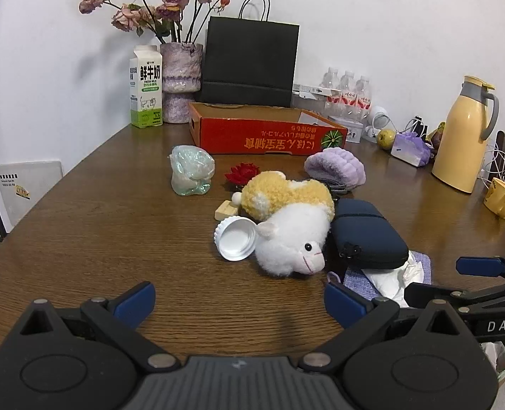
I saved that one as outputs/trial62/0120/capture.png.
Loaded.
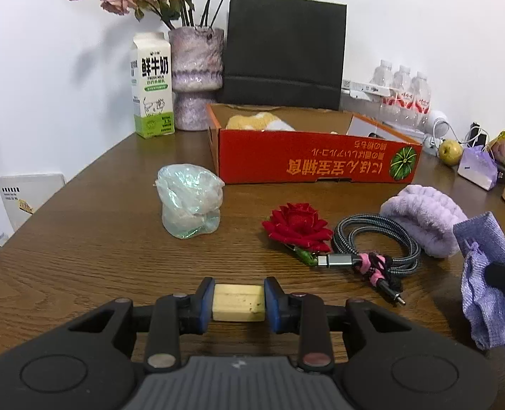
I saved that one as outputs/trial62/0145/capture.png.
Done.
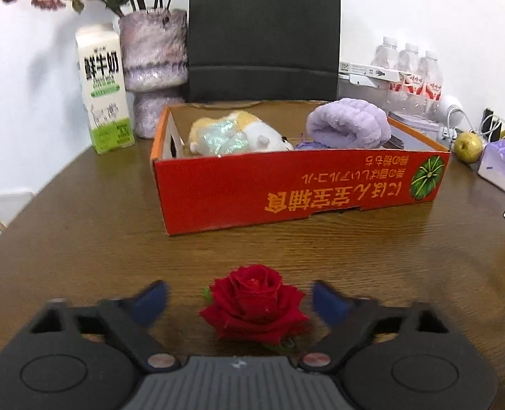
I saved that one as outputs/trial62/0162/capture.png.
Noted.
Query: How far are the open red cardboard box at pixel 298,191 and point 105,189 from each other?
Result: Estimated: 9.2 in.
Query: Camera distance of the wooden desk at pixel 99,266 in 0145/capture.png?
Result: 7.4 in.
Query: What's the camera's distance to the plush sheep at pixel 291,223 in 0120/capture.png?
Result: Close to 8.8 in.
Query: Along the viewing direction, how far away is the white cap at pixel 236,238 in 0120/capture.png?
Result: Its depth is about 9.2 in.
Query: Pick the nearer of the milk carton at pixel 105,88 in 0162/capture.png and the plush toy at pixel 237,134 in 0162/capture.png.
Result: The plush toy, by the look of it.
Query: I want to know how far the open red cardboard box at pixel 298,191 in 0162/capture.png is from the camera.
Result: Maybe 8.8 in.
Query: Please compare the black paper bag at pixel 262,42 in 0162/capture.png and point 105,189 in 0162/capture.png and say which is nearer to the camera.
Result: Going with point 105,189 in 0162/capture.png.
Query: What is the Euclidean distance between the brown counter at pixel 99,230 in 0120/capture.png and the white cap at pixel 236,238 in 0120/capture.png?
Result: I get 6.0 in.
